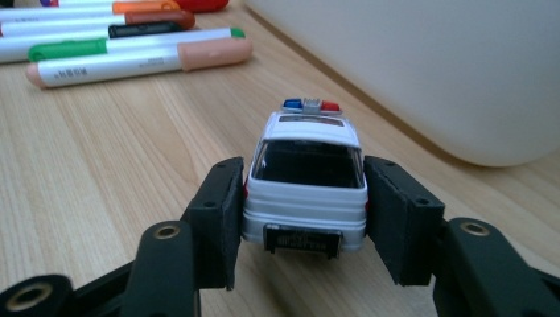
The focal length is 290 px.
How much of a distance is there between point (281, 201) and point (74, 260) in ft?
0.309

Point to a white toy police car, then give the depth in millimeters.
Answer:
[305, 181], 85 millimeters

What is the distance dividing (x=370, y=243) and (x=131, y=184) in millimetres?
112

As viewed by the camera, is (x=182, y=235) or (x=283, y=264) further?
(x=283, y=264)

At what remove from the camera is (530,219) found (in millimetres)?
130

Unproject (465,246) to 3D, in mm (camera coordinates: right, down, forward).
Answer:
(39, 18, 60)

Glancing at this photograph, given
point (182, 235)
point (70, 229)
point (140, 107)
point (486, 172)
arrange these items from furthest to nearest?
point (140, 107), point (486, 172), point (70, 229), point (182, 235)

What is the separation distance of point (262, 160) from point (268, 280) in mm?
54

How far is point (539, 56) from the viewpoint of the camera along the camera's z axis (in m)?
0.093

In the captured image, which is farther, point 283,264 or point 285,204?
point 283,264

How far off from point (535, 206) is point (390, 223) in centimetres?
10.5

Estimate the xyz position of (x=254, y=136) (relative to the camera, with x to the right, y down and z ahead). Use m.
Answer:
(-0.014, -0.012, 0.156)

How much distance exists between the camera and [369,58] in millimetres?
149

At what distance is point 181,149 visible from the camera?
0.150m

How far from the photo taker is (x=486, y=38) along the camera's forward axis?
10.0cm

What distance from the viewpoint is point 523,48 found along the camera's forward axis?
0.094 metres

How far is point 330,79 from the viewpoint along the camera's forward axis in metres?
0.187

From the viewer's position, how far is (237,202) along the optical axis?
8.3cm
